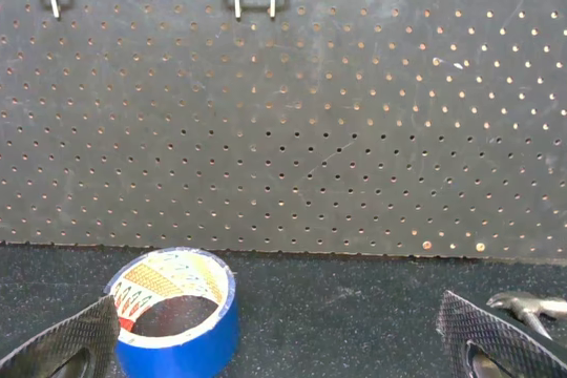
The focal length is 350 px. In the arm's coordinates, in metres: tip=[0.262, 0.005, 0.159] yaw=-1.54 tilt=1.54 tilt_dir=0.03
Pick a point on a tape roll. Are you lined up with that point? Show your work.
Tape roll: pixel (175, 311)
Spot straight below the gripper: below the picture
Offset right in the picture ≈ -0.084 m
Offset up in the picture ≈ 0.121 m
Picture right, in the arm's axes = (cos(yaw), sin(yaw)) = (cos(-1.54), sin(-1.54)) = (0.031, -1.000)
Picture up, in the arm's axes = (-sin(yaw), cos(yaw)) = (1.000, 0.031)
Move = offset right × picture right + offset up × picture up = -0.084 × (0.031, -1.000) + 0.121 × (1.000, 0.031) = (0.118, 0.088) m
New position = tip + move = (0.262, 0.005) + (0.118, 0.088) = (0.380, 0.093) m
Distance to move = √(0.118² + 0.088²) = 0.147 m
Lined up (within 0.02 m)? 0.147 ≥ 0.02, so no
